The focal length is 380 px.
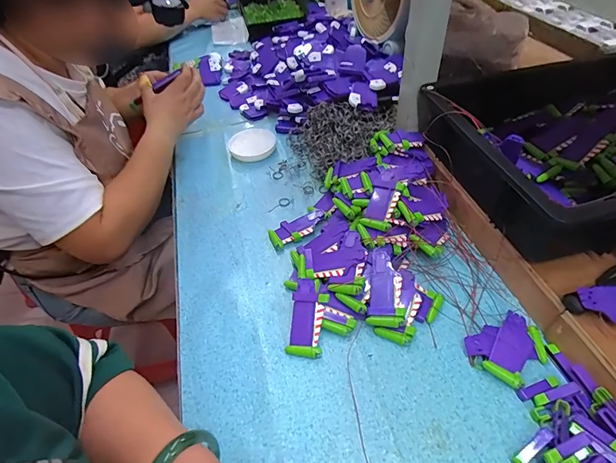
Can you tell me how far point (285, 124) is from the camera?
784 millimetres

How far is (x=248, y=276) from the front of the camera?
0.540 meters

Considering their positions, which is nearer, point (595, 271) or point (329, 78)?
point (595, 271)

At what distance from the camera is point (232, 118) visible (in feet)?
2.812

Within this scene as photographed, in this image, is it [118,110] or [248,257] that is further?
[118,110]

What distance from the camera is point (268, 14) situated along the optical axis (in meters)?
1.257

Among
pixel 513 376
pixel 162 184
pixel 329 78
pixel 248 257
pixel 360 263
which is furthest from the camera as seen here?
pixel 329 78

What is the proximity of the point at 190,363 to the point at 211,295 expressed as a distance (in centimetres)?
9.4

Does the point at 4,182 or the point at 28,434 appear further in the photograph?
the point at 4,182

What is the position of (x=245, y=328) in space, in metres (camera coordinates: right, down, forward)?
(-0.079, 0.123, 0.483)

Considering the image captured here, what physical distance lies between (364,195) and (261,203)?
190 millimetres

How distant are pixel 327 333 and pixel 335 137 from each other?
0.344 meters

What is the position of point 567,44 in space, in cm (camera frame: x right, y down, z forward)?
(58.2, -41.9, 85.4)

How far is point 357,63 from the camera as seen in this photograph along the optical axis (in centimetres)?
79.6

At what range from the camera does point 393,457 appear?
375mm

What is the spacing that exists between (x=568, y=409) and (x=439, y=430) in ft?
0.415

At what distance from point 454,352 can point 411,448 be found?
11.9 centimetres

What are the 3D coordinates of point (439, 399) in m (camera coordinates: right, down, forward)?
(0.141, 0.179, 0.408)

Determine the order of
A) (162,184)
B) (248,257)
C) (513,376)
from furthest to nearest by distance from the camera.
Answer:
(162,184) → (248,257) → (513,376)

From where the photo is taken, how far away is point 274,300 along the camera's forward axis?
508 millimetres

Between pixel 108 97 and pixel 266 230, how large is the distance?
1.639ft

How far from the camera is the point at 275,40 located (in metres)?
1.041

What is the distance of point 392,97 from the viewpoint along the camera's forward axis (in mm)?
700
